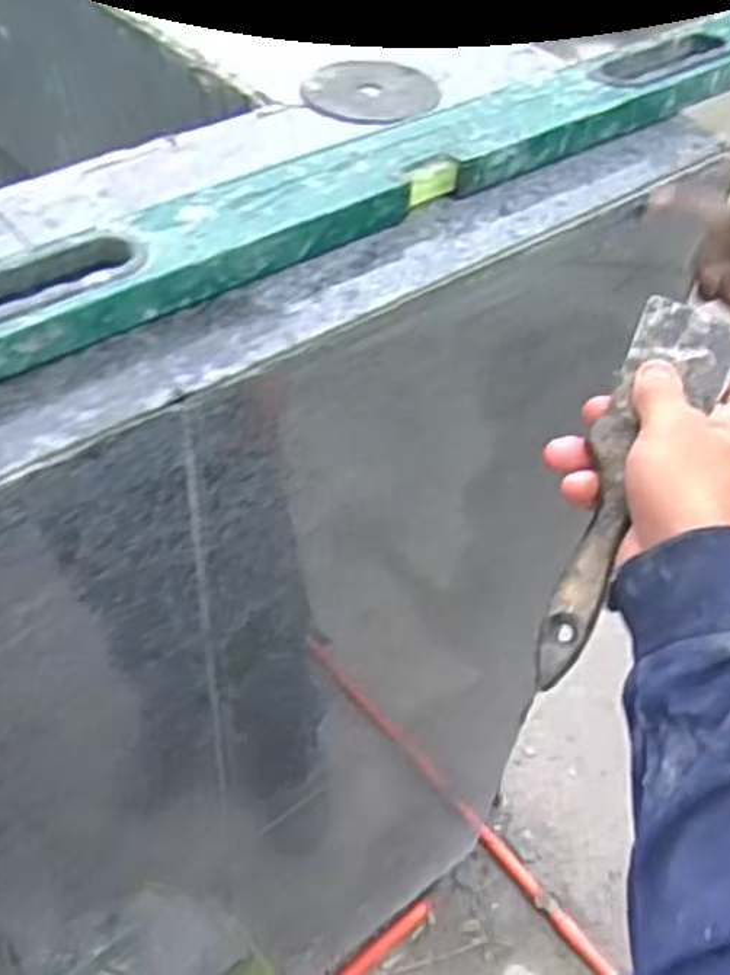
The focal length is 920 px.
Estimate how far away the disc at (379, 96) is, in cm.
60.6
